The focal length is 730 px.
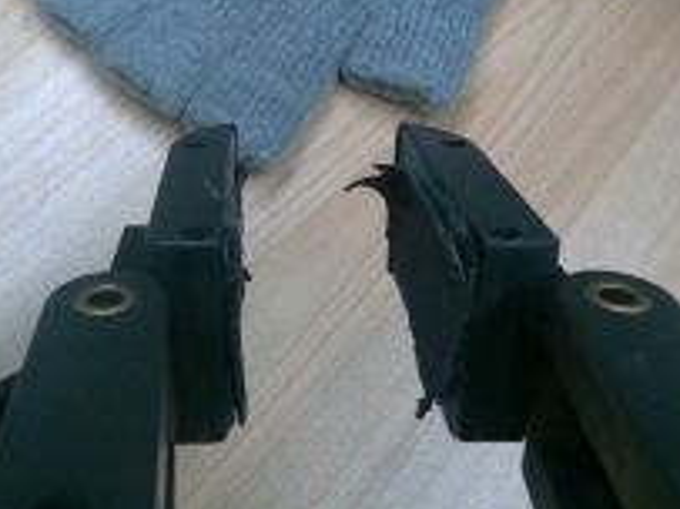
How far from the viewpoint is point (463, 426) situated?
0.088m

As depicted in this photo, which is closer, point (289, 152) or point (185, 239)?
point (185, 239)

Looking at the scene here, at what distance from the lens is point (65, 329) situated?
2.70 inches

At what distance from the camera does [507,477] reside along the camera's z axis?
157mm

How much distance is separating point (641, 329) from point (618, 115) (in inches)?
5.62

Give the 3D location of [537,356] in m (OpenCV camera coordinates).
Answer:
(0.021, 0.011, 0.084)

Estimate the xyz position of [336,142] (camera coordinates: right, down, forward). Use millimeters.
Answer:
(-1, -28, 178)

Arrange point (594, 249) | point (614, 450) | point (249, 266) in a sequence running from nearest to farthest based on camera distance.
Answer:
point (614, 450) < point (249, 266) < point (594, 249)

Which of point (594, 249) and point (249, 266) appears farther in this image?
point (594, 249)

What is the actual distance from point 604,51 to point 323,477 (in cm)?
14.1

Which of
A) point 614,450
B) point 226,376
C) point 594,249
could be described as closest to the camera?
point 614,450

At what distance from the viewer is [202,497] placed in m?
0.141

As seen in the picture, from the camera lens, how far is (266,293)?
0.159m

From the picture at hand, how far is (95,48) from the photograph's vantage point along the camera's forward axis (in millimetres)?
164

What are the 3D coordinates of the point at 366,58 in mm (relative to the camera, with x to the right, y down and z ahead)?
(6, -49, 180)

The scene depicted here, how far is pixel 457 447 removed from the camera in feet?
0.514

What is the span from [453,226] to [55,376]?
0.047 metres

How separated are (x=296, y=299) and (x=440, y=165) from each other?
71 millimetres

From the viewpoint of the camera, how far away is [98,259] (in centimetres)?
15.3

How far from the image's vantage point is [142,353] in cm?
6.6

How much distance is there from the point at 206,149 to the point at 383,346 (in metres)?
0.076

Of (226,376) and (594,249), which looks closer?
(226,376)

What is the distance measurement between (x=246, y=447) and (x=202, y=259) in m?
0.078
